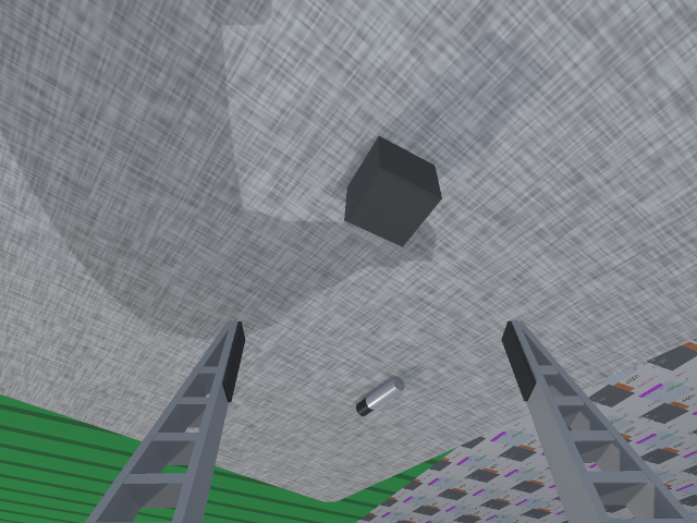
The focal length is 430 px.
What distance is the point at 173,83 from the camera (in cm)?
17.0

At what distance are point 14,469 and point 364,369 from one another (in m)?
0.407

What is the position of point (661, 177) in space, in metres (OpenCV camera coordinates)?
(0.136, -0.037, 0.187)

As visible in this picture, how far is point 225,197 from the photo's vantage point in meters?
0.204

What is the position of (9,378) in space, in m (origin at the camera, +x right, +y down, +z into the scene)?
(-0.253, 0.087, 0.320)

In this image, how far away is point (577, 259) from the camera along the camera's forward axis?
0.721 feet

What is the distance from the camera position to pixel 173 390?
321 millimetres

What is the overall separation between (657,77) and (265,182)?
161mm

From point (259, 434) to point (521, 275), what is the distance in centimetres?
25.3

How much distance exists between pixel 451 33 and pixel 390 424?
0.281 m

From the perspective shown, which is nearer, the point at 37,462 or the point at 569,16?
the point at 569,16

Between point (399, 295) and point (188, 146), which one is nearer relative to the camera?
point (188, 146)

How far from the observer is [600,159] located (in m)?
0.183

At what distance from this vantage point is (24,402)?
1.144ft

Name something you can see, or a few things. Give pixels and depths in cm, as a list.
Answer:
- battery [380,396]: 29.7 cm
- cube [392,193]: 16.5 cm

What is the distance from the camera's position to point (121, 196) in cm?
20.7

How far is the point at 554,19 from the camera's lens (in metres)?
0.149

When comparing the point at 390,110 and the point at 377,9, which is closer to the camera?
the point at 377,9
